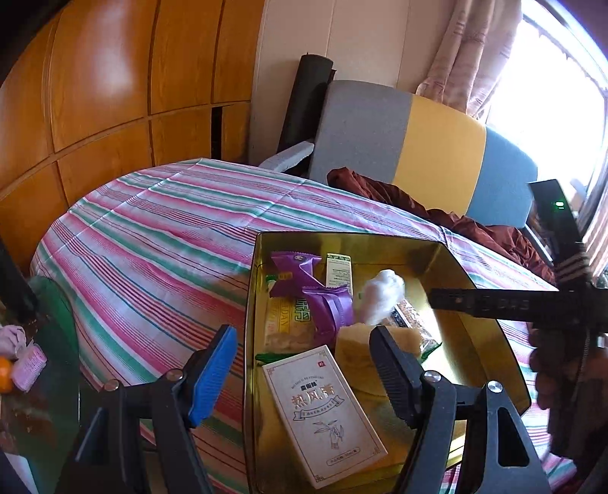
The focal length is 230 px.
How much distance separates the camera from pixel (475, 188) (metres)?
0.787
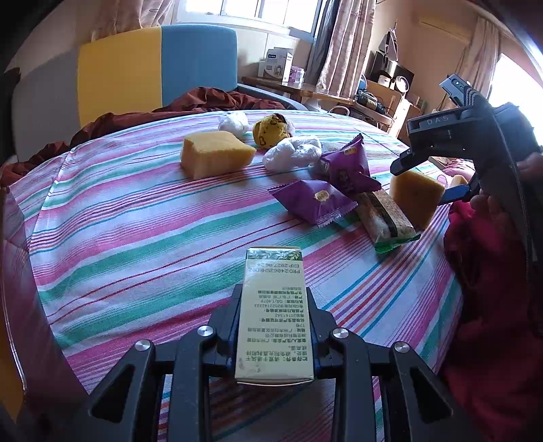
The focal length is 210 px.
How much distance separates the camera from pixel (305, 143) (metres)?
0.215
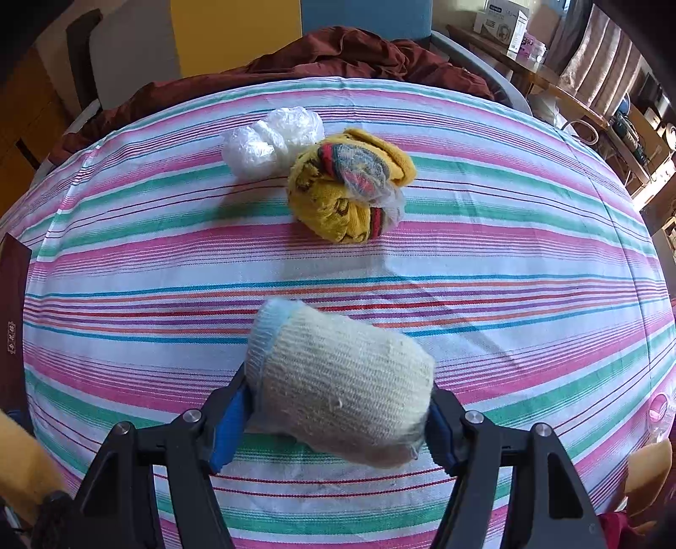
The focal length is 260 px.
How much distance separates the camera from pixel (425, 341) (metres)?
0.126
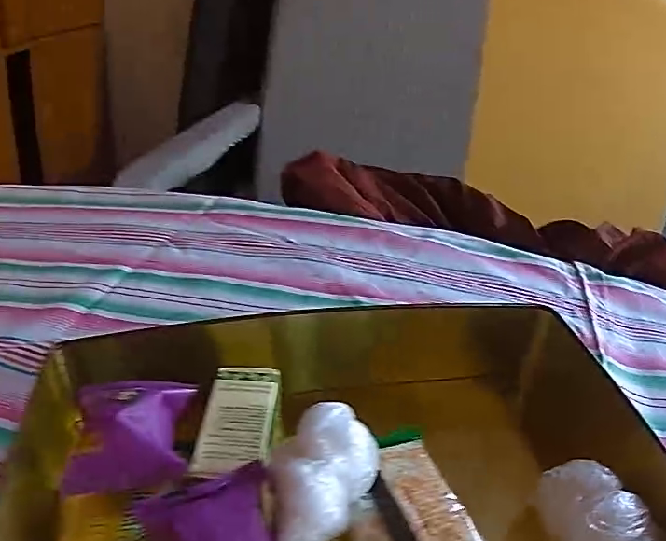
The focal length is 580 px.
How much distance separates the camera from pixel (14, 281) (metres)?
0.432
